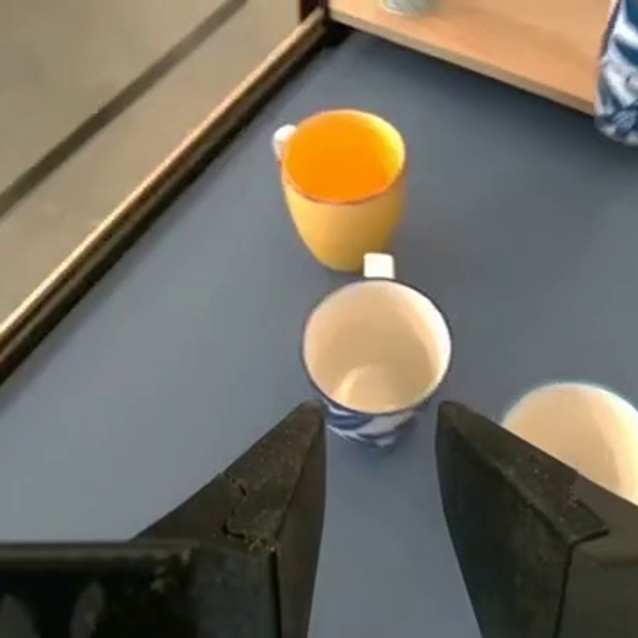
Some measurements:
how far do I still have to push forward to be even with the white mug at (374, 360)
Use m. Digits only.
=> 0.268
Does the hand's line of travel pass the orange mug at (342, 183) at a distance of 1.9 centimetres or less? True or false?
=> True
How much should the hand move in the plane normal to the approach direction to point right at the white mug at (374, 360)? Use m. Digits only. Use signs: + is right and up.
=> 0.020, -0.104
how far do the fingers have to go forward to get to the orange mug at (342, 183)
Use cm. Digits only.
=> 33.7
